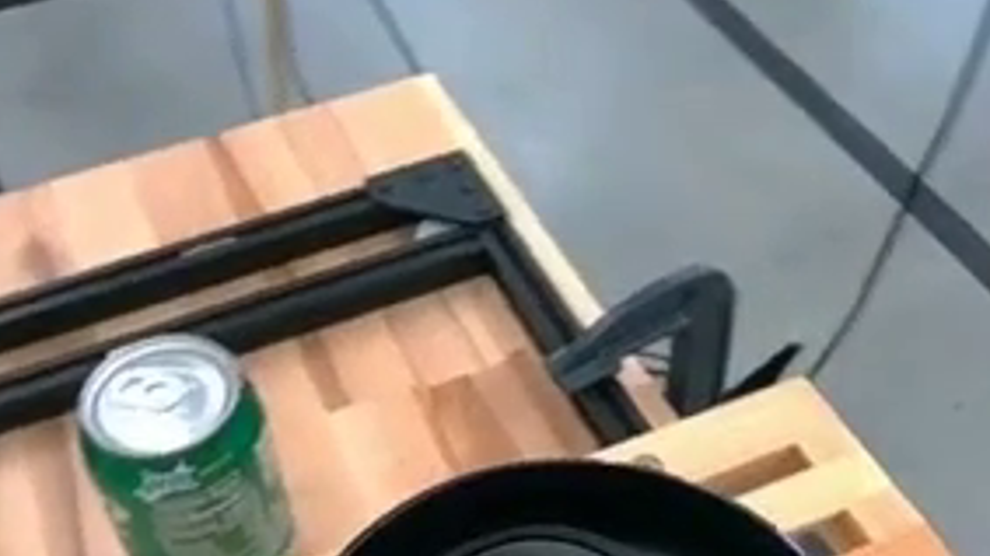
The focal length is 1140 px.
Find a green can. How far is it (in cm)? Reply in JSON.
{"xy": [173, 431], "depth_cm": 38.3}
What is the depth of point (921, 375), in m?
1.669
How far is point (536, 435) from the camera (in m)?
0.534
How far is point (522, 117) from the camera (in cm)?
210.0
